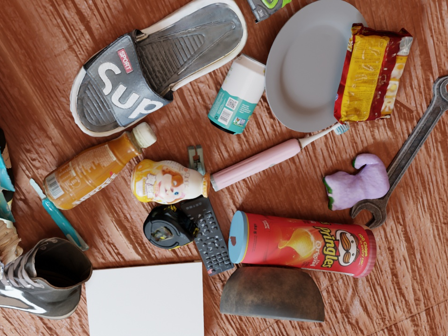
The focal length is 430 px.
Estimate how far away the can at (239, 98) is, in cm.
58.3
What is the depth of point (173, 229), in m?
0.63
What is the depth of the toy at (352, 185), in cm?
67.2
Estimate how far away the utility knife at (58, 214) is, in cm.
64.6
